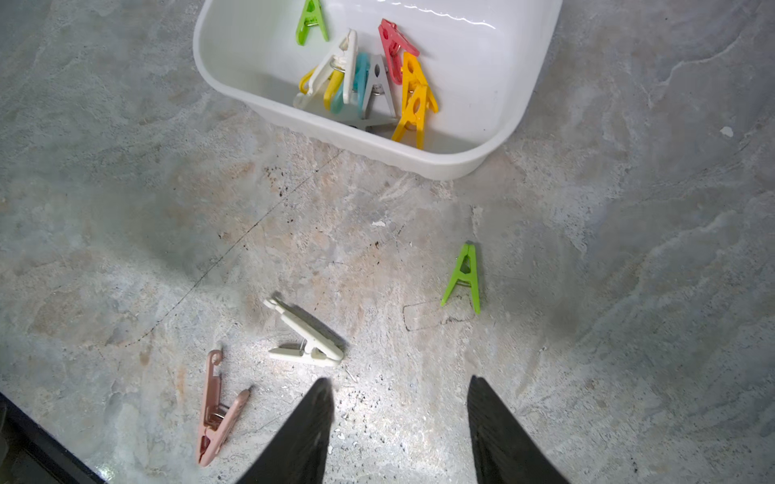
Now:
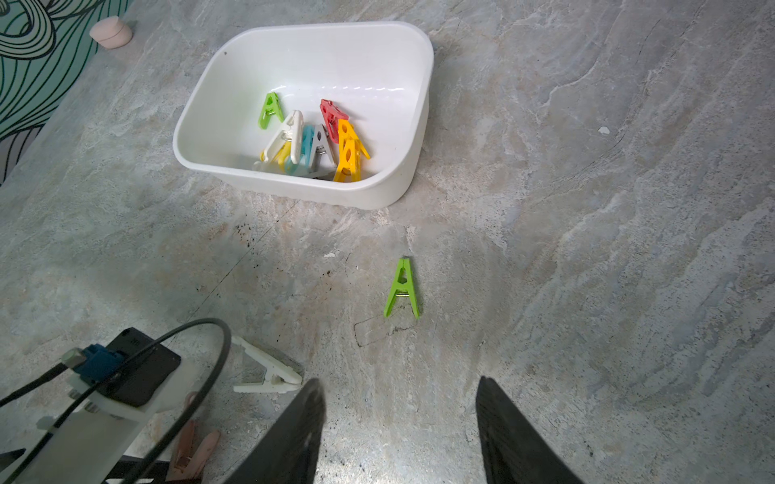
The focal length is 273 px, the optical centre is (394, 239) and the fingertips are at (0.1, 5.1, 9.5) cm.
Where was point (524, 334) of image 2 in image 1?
[589, 348]
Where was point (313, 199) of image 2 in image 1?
[364, 153]
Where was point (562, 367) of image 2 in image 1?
[622, 386]
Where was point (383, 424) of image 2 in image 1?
[428, 412]
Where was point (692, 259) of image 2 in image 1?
out of view
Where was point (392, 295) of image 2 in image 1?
[453, 283]
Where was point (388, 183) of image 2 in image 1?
[472, 162]
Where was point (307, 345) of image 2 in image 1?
[349, 319]
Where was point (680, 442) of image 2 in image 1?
[725, 473]
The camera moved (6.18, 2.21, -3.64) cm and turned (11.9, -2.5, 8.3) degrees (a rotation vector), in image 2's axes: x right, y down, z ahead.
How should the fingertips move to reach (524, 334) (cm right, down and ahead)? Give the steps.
In image 1: (589, 348)
Lens distortion: small
Corrected for the turn = (589, 348) rotated by (-11.9, 2.5, -8.3) degrees = (650, 390)
Shift in x = 650 - 524 = 126 px
Pixels from centre = 650 - 394 = 256 px
Depth = (focal length * move right - pixels from centre * move ahead) / shift = (273 * 6.18 - 256 * (-3.64)) / 126 = (1687.14 - (-931.84)) / 126 = 2618.98 / 126 = 20.8 cm
Right of the camera ≈ 9.9 cm
Down from the camera ≈ 6.8 cm
From the fingertips = (right, down, depth) - fingertips = (9.9, 6.8, 20.8) - (0.1, 5.1, 9.5) = (9.8, 1.7, 11.3) cm
Is that point where the fingertips would close? no
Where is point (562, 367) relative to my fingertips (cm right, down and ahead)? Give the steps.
In image 1: (622, 386)
Lens distortion: small
Corrected for the turn = (622, 386) rotated by (-11.9, 2.5, -8.3) degrees = (705, 434)
Shift in x = 705 - 562 = 143 px
Pixels from centre = 705 - 394 = 311 px
Depth = (focal length * move right - pixels from centre * move ahead) / shift = (273 * 6.18 - 311 * (-3.64)) / 143 = (1687.14 - (-1132.04)) / 143 = 2819.18 / 143 = 19.7 cm
Right of the camera ≈ 12.1 cm
Down from the camera ≈ 8.7 cm
From the fingertips = (right, down, depth) - fingertips = (12.1, 8.7, 19.7) - (0.1, 5.1, 9.5) = (12.0, 3.6, 10.2) cm
Is that point where the fingertips would close? no
